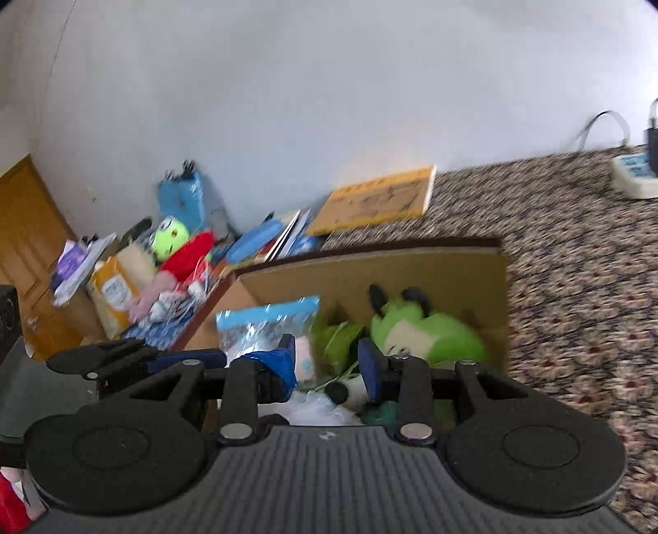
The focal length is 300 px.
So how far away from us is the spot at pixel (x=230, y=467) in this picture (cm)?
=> ~4.7 cm
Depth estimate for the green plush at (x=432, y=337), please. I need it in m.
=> ~0.216 m
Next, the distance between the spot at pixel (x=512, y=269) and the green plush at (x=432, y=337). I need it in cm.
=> ~18.7 cm
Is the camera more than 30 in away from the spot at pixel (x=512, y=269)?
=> no
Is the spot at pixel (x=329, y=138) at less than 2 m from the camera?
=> yes
